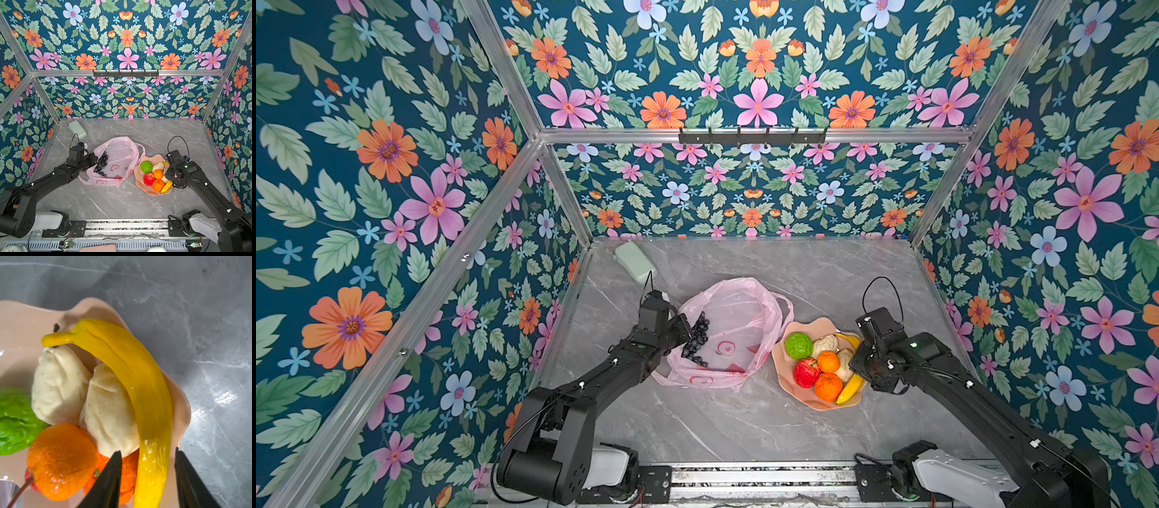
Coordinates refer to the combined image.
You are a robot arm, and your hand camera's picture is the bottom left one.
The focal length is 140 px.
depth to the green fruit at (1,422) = 12.7 centimetres
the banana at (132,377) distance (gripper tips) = 5.1 centimetres
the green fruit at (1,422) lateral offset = 12.9 centimetres to the left
